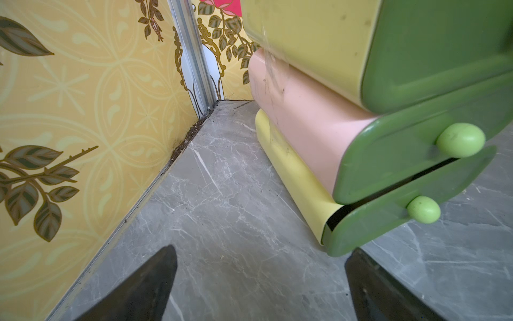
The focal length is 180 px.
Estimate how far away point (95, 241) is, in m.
0.27
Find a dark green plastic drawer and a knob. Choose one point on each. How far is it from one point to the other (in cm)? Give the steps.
Dark green plastic drawer: at (382, 214), depth ≈ 16.1 cm
Knob: at (423, 209), depth ≈ 16.4 cm
Offset across the image ≈ 4.0 cm
Depth offset = 16.4 - 16.1 = 0.3 cm
Distance = √(offset across the image² + depth offset²) = √(4.0² + 0.3²) = 4.0 cm
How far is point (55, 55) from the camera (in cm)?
21.4
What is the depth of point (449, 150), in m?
0.13
